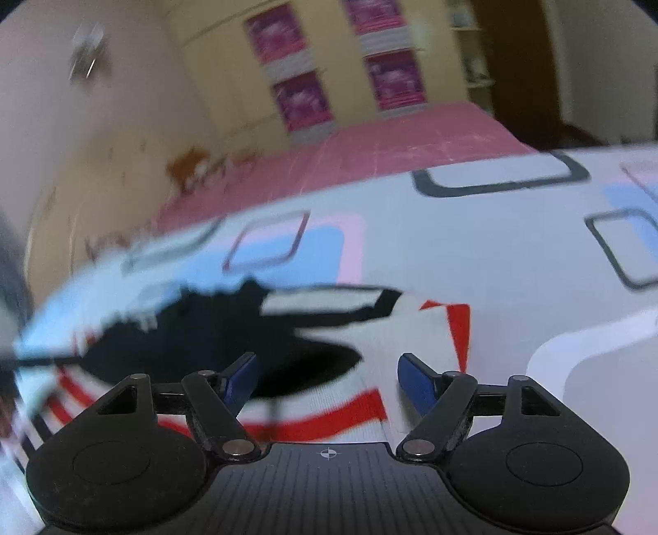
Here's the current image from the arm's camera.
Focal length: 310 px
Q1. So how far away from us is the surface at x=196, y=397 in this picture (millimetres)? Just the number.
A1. 78

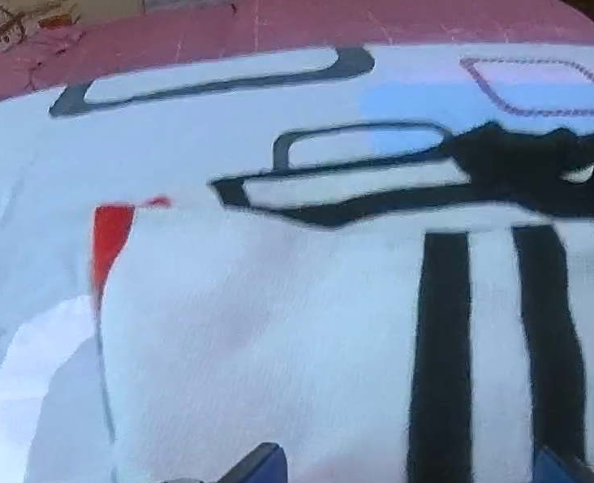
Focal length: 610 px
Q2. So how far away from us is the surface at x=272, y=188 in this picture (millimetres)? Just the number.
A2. 296

